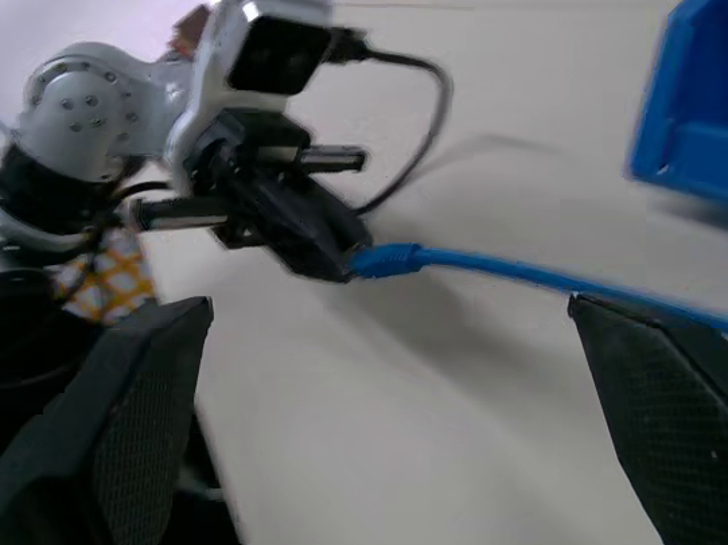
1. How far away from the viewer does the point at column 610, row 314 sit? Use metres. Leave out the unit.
0.090
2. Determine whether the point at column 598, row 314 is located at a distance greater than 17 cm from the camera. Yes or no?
No.
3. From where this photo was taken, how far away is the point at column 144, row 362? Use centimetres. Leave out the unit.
6.9
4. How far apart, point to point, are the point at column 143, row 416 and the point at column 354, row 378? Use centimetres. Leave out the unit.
21.9
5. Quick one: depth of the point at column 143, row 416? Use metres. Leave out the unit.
0.067
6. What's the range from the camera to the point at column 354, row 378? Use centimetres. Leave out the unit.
28.2
